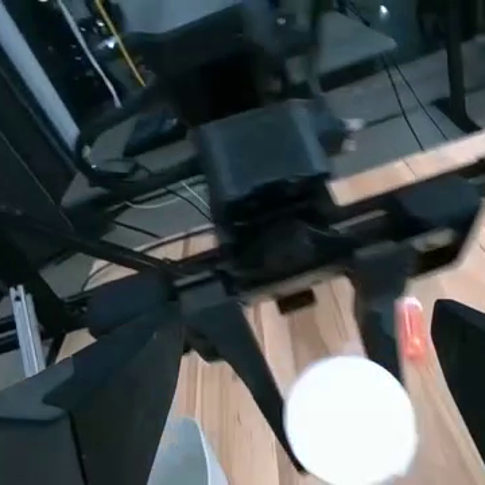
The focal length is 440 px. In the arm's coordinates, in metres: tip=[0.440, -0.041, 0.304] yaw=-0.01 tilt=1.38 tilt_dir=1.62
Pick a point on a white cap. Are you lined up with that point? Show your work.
White cap: pixel (349, 410)
Where the gripper would land if lowered vertically: (368, 464)
Gap right in the image ≈ -0.002 m
Gap up in the image ≈ 0.016 m
Image right, in the arm's axes = (cos(yaw), sin(yaw)) = (cos(-0.01), sin(-0.01)) = (1.000, -0.010)
Image up, in the arm's axes = (-sin(yaw), cos(yaw)) = (0.010, 1.000)
Move = gap right × image right + gap up × image up = -0.002 × (1.000, -0.010) + 0.016 × (0.010, 1.000) = (-0.002, 0.016) m
Target = tip + move = (0.440, -0.041) + (-0.002, 0.016) = (0.438, -0.025) m
Distance to move = √((-0.002)² + 0.016²) = 0.016 m
Lined up (within 0.02 m)? 0.016 < 0.02, so yes
